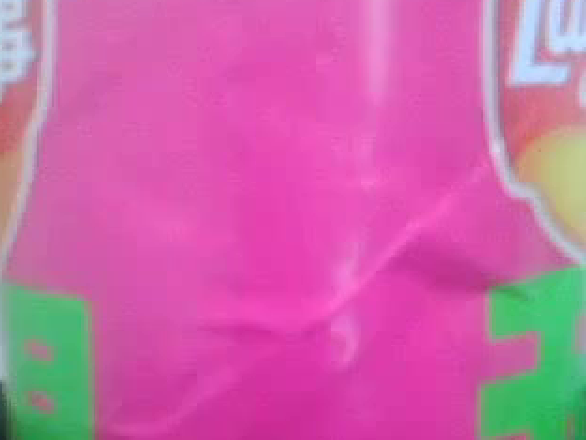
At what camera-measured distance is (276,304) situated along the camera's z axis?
0.256 ft

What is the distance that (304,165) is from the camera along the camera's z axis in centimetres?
7.8

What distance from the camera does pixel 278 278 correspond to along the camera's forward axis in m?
0.078

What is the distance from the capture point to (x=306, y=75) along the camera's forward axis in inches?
3.03

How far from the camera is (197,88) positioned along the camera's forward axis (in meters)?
0.078

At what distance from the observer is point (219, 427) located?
79mm

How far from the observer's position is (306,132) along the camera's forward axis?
0.077 metres
